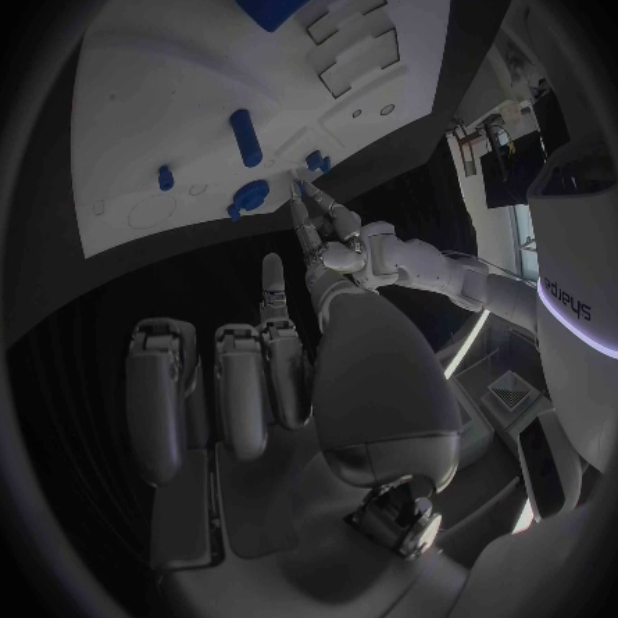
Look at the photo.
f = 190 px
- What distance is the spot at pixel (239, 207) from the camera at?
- 11.1 in
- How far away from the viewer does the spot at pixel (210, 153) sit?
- 5.4 in
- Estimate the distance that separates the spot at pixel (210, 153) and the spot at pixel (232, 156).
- 1.3 in
